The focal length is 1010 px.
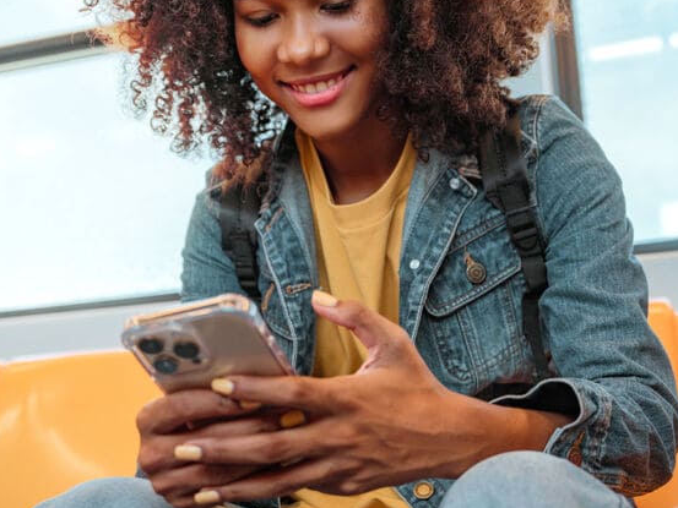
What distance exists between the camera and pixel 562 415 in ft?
3.21

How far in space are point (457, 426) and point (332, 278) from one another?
423 mm

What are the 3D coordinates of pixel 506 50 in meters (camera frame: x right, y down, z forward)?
(0.22, -0.27, 1.36)

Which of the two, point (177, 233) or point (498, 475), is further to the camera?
point (177, 233)

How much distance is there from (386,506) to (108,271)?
2.10m

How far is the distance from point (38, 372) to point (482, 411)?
1.37m

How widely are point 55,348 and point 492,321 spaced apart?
1860 millimetres

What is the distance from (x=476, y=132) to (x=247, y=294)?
360mm

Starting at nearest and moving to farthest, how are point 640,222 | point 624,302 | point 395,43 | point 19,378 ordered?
point 624,302 < point 395,43 < point 19,378 < point 640,222

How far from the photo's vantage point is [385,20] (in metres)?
1.28

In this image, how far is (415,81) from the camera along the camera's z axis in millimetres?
1276

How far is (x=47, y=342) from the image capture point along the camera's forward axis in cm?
279

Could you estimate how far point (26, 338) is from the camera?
281 centimetres

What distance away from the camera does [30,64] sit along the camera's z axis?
10.8 ft

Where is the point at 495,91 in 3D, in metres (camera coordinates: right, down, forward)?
(0.20, -0.21, 1.31)

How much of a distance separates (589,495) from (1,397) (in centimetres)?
157

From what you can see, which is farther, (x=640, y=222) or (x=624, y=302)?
(x=640, y=222)

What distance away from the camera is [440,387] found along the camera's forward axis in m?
0.90

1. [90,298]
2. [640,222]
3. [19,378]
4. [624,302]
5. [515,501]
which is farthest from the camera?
[90,298]

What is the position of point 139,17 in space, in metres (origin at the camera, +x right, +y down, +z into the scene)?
(-0.30, -0.35, 1.48)

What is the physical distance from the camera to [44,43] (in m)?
3.21

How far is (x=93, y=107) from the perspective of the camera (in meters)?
3.23

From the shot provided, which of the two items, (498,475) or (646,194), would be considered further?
(646,194)
